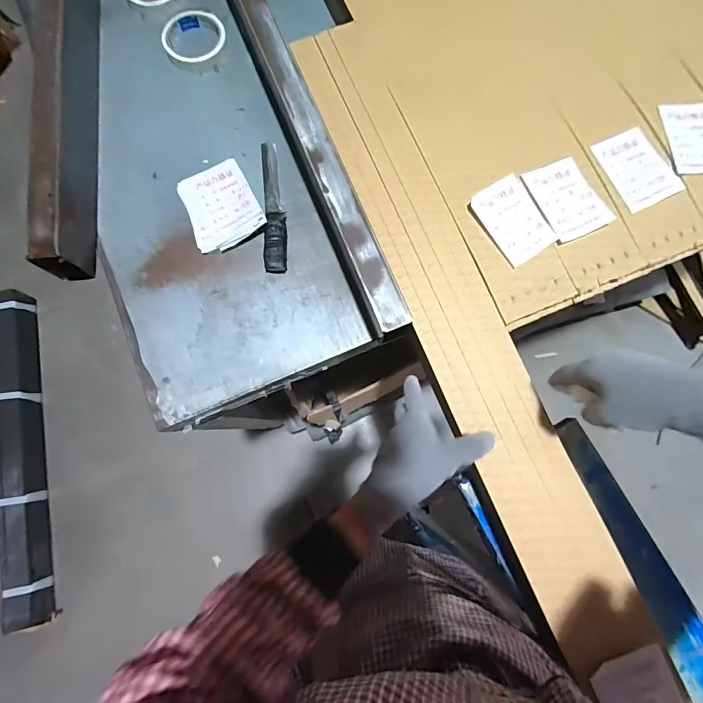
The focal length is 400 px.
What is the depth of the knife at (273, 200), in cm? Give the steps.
Edge pixels: (273, 145), (276, 274)
Actual size across the view ≈ 18.2 cm
Size in the image = √((276 - 273)² + (274 - 145)²) = 129 px
Depth = focal length × actual size / size in the image = 400 × 18.2 / 129 = 56.4 cm
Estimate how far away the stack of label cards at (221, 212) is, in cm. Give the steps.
Edge pixels: (203, 171), (237, 244)
Actual size across the view ≈ 11.4 cm
Size in the image = √((237 - 203)² + (244 - 171)²) = 81 px
Depth = focal length × actual size / size in the image = 400 × 11.4 / 81 = 56.3 cm
